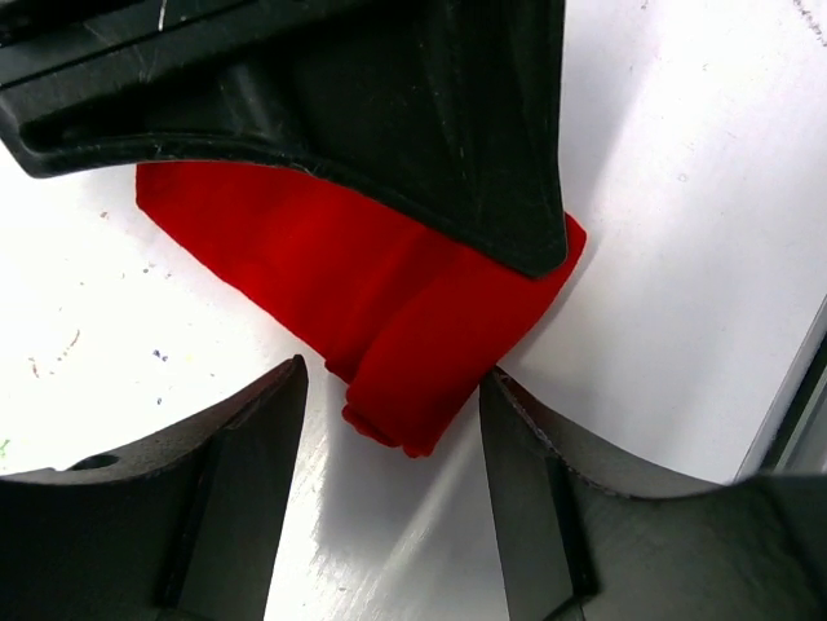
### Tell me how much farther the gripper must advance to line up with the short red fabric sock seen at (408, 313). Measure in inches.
0.5 inches

